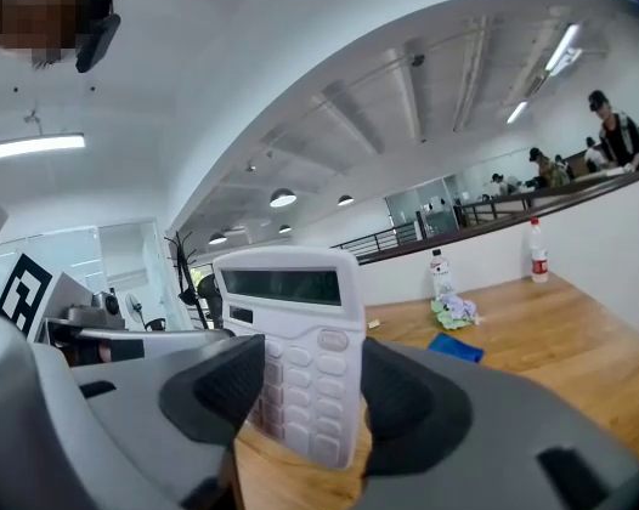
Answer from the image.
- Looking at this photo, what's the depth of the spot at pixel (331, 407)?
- Looks like 0.082 m.
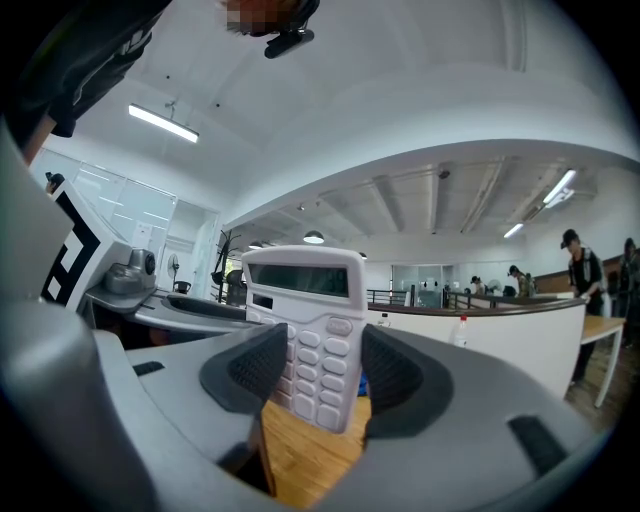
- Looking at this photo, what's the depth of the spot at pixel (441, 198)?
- Looks like 3.188 m.
